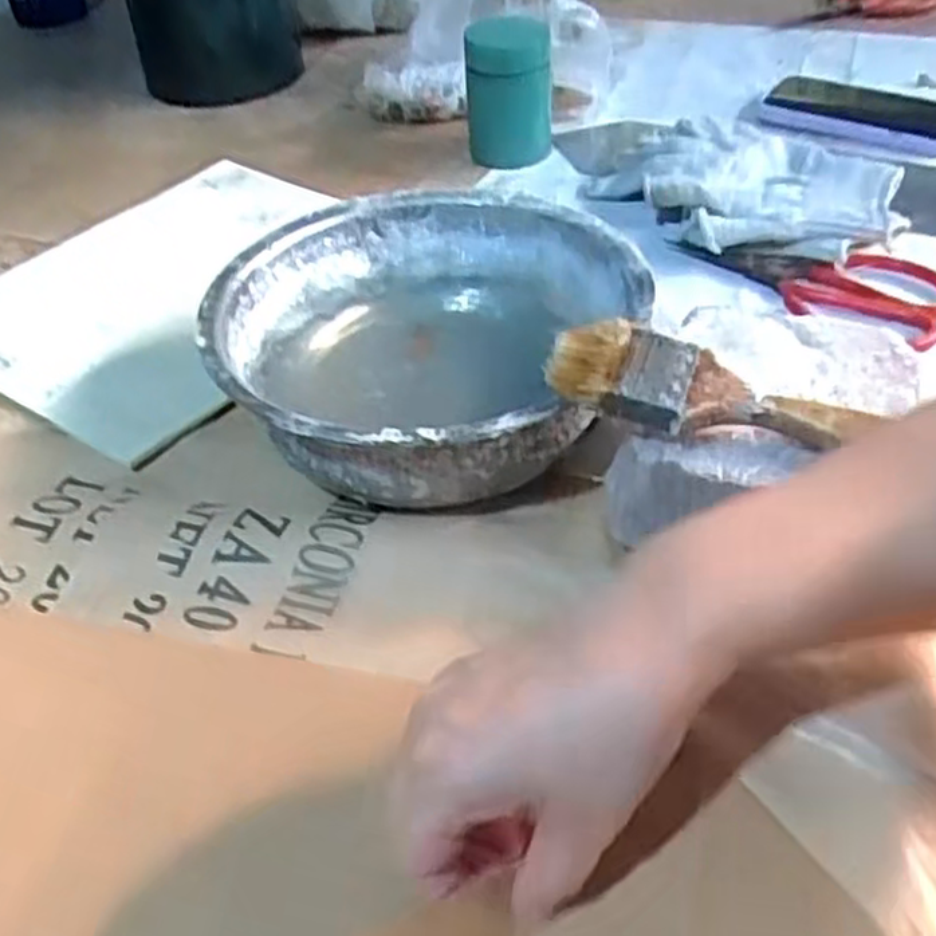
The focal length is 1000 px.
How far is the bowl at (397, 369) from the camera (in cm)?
51.5
